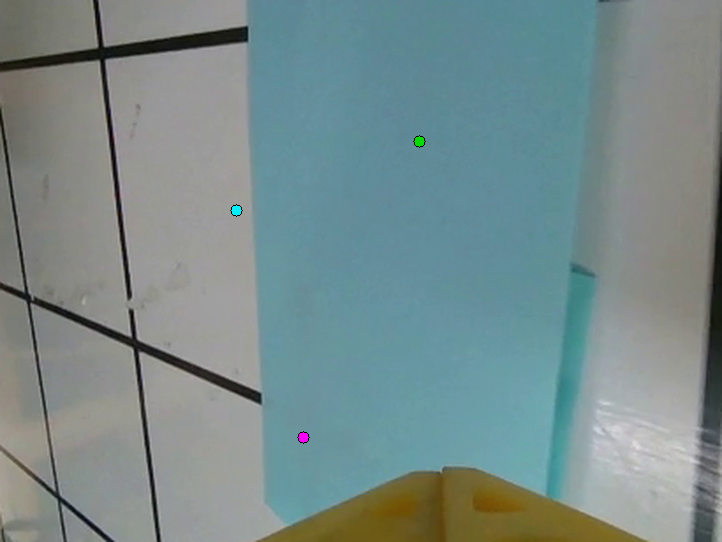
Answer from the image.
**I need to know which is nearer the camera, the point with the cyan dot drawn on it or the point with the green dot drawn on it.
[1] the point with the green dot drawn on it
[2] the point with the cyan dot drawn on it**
1

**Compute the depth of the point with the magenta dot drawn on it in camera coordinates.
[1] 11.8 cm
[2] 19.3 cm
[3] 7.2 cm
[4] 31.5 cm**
2

